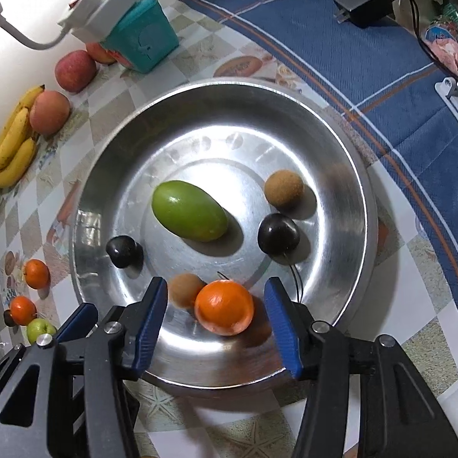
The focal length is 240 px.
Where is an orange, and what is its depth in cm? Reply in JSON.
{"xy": [224, 307], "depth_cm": 12.8}
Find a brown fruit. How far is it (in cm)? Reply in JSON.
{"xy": [184, 289], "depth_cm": 15.1}
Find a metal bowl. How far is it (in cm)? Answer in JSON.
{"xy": [349, 173], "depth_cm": 12.4}
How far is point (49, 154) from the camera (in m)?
0.29
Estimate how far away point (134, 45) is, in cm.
20.7
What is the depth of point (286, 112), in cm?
15.1
